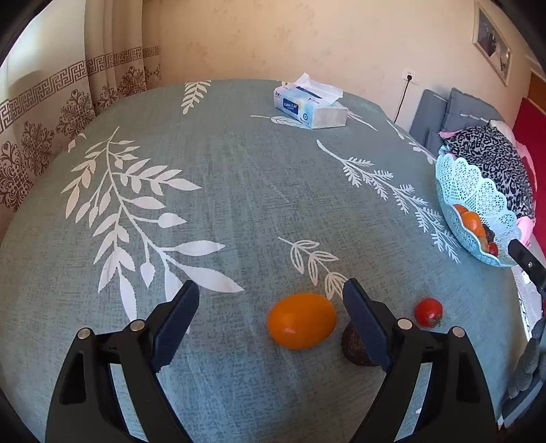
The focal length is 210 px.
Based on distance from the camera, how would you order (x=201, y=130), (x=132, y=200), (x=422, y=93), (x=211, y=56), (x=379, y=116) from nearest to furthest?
1. (x=132, y=200)
2. (x=201, y=130)
3. (x=379, y=116)
4. (x=211, y=56)
5. (x=422, y=93)

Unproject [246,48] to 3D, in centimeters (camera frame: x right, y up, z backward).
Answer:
(-11.7, 87.7, -76.3)

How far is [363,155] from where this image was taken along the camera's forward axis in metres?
0.301

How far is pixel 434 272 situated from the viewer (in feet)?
0.570

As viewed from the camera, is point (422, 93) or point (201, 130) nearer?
point (201, 130)

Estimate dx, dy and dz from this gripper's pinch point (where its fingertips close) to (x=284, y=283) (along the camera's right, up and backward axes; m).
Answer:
(0.011, -0.010, -0.028)

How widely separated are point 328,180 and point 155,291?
0.219 metres

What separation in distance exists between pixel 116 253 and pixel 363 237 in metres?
0.237

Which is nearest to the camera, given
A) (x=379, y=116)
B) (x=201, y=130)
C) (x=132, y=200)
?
(x=132, y=200)

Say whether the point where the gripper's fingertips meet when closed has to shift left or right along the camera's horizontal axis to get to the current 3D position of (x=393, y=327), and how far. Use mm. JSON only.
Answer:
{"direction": "right", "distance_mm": 50}

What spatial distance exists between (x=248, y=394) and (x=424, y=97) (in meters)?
1.789

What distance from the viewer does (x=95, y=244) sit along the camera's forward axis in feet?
0.501

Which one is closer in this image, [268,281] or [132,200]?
[268,281]

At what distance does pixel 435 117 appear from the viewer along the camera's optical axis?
103.3 centimetres

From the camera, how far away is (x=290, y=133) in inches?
12.22

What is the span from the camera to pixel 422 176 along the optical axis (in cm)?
29.7

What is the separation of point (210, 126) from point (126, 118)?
0.212 meters

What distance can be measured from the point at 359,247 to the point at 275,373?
0.439 ft

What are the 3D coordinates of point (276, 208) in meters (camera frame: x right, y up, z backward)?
(0.006, 0.017, -0.207)

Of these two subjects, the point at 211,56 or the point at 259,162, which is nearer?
the point at 259,162

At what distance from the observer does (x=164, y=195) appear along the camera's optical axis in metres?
0.202

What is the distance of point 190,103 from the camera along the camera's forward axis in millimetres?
361

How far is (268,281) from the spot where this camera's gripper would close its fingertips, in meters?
0.029

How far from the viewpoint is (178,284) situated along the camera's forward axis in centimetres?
14.5

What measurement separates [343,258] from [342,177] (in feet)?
0.396

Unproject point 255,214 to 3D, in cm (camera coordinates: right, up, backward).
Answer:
(-1.4, 1.0, -19.9)

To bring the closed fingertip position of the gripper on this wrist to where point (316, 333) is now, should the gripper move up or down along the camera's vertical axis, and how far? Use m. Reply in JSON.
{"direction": "down", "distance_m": 0.030}
